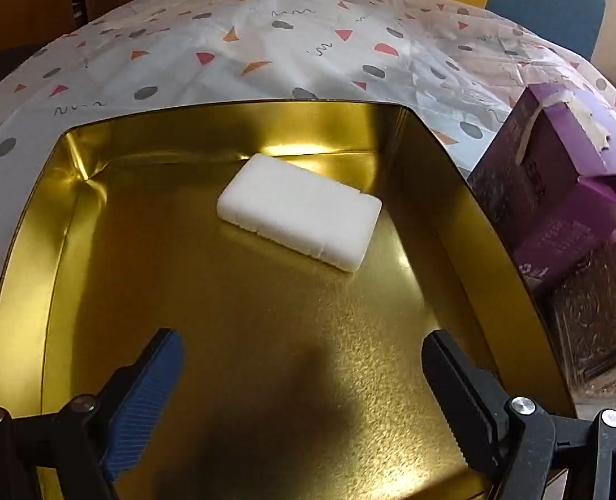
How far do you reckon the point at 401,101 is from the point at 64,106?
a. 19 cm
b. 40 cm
b.
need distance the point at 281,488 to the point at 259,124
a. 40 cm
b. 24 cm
b.
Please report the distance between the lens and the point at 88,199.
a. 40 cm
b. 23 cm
b.
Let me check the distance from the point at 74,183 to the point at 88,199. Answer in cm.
2 cm
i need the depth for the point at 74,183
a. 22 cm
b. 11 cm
a.
